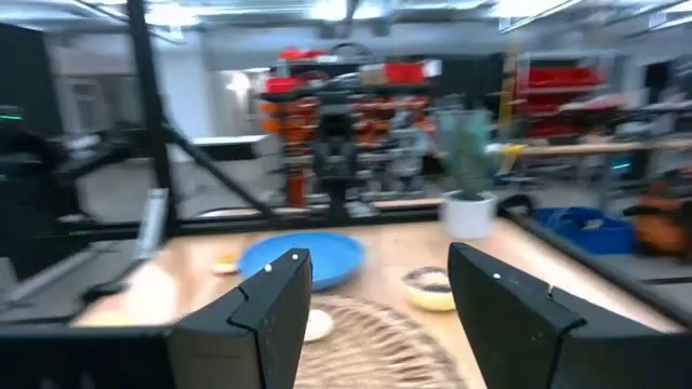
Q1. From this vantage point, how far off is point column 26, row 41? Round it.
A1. 8 feet

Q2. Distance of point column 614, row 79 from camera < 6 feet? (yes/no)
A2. no

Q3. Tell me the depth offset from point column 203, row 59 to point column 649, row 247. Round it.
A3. -6 feet

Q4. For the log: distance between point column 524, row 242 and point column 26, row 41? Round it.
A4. 11 feet

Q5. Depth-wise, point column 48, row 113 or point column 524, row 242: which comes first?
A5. point column 524, row 242

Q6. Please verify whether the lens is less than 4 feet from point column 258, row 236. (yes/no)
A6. yes

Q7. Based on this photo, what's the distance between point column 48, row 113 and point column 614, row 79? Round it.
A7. 19 feet

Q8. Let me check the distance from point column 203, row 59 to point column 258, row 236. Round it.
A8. 14 feet

